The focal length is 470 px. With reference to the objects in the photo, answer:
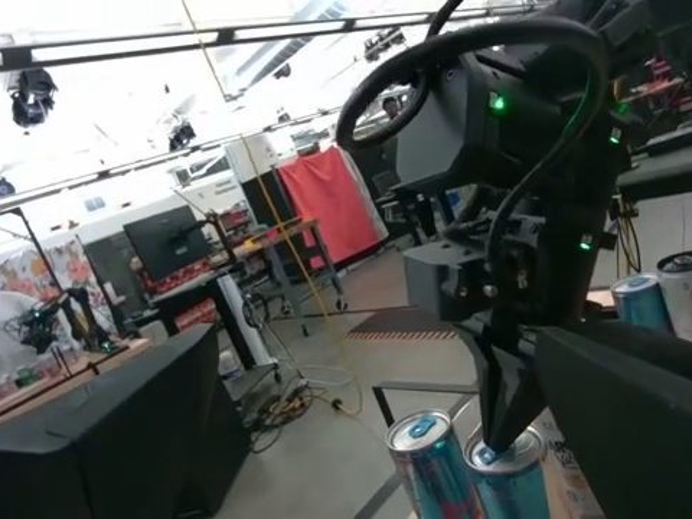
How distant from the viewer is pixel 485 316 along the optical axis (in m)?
0.28

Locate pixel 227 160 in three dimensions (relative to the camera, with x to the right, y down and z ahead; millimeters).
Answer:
(-1359, -1123, 5297)

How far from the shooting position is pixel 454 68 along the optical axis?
220mm

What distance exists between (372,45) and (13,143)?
3836 mm

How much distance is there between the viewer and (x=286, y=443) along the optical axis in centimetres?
261.6

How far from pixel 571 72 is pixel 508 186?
66 millimetres

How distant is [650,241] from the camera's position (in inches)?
124.35

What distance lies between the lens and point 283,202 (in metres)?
5.12

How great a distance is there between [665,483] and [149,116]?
5423 millimetres

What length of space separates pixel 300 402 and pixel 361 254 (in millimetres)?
2947

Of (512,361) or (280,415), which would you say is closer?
(512,361)

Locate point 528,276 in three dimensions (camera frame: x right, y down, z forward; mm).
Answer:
(100, 9, 258)

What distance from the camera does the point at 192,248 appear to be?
3.44 metres

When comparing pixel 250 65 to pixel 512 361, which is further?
pixel 250 65

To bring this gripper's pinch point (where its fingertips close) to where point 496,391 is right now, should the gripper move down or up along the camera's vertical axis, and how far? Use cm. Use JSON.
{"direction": "down", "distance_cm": 6.4}

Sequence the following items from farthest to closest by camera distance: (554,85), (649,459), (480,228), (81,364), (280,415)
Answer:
(280,415)
(81,364)
(480,228)
(554,85)
(649,459)

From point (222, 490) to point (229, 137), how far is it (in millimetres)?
3827

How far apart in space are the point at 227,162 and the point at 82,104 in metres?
1.52

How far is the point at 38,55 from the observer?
2920 mm

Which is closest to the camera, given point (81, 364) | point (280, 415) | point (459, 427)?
point (459, 427)

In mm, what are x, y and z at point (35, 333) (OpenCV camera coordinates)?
(-1781, 426, 2608)

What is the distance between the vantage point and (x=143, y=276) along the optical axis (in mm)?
3142

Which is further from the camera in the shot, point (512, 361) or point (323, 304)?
point (323, 304)

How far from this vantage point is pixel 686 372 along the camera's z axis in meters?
0.21

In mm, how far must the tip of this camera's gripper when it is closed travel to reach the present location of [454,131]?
141

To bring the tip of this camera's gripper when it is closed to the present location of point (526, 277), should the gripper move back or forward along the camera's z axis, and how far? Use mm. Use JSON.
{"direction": "forward", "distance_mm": 148}

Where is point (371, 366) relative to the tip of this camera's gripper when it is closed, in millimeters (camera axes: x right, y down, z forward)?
(160, 707, 3048)
